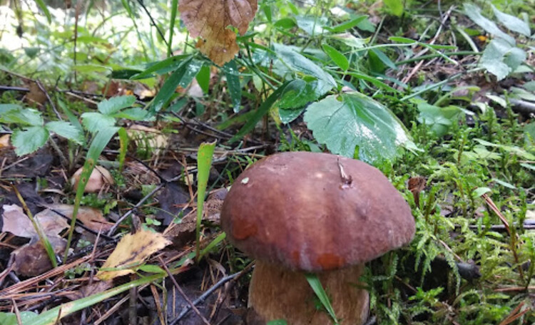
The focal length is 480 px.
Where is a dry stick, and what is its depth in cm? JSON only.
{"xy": [507, 229], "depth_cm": 26.1}
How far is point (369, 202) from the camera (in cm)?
21.7
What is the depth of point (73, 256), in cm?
28.3
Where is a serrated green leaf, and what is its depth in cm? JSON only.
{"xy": [356, 126], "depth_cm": 29.3}
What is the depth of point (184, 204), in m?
0.34
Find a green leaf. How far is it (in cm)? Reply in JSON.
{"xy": [86, 173], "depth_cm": 26.9}
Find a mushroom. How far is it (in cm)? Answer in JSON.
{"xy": [93, 180], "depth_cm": 34.1}
